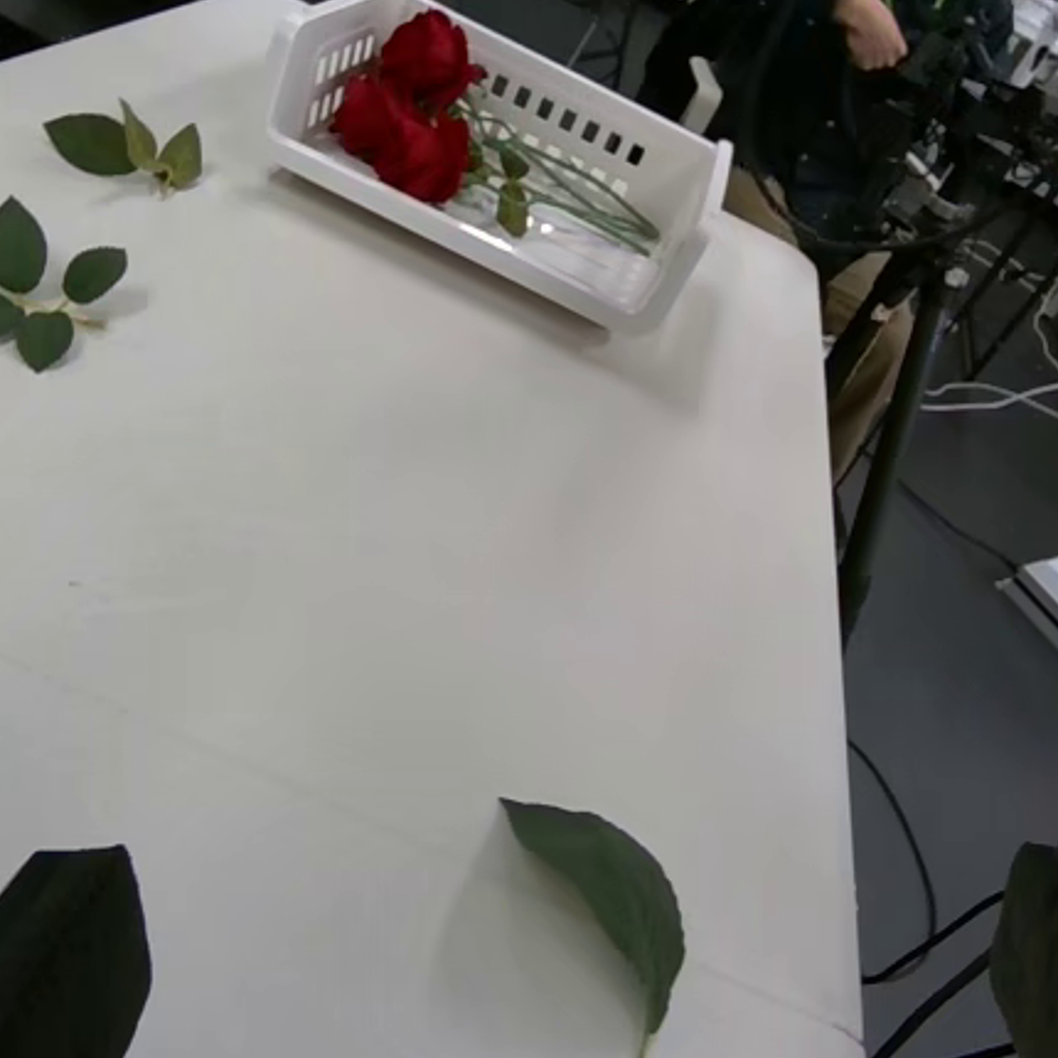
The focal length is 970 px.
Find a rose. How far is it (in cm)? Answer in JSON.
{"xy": [434, 62], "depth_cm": 84.0}
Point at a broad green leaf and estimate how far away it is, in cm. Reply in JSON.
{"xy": [618, 882], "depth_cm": 41.0}
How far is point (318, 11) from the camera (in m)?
0.76
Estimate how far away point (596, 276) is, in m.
0.85
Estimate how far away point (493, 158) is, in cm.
89.1
